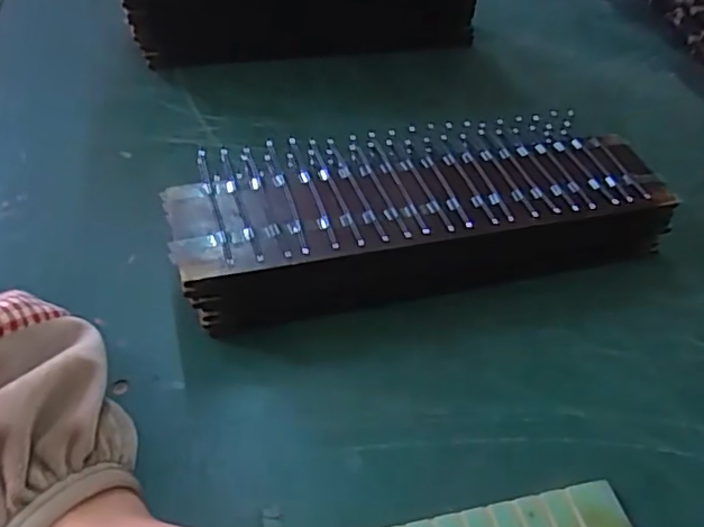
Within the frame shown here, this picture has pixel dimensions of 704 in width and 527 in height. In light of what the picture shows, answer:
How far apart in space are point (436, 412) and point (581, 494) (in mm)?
71

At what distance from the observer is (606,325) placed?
0.35m

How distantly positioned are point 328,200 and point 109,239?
125mm

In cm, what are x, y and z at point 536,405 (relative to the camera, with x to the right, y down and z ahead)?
(8.9, 6.8, 31.1)

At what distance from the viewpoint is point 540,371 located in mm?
325

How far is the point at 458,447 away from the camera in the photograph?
0.29 m

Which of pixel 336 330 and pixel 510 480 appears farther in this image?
pixel 336 330

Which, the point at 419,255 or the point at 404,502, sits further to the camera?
the point at 419,255

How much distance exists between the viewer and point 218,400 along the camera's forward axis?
0.987ft

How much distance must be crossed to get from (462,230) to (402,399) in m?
0.09

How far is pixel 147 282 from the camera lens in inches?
13.39

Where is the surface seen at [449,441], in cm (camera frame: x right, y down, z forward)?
(4.4, 8.1, 29.4)

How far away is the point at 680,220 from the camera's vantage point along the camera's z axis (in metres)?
0.41

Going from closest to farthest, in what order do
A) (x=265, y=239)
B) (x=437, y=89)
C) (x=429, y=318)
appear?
(x=265, y=239), (x=429, y=318), (x=437, y=89)

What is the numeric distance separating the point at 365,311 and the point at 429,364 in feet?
0.14

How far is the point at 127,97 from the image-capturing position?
1.509 ft

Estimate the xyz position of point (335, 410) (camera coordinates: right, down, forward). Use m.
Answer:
(-0.008, 0.068, 0.300)

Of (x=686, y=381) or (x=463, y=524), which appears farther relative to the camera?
(x=686, y=381)

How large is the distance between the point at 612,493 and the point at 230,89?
1.190ft

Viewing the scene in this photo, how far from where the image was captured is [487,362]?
1.068 ft

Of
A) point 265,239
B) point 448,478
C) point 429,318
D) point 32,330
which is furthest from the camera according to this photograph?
point 429,318

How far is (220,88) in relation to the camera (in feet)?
1.56

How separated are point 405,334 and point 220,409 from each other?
0.10 m
